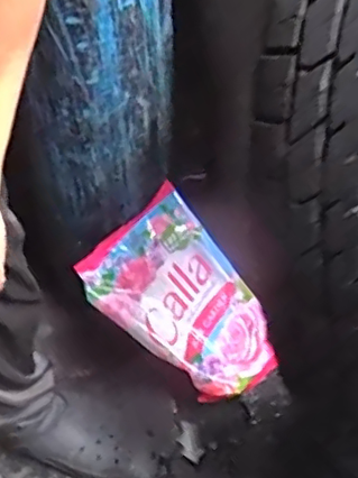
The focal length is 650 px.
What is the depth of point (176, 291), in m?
0.915
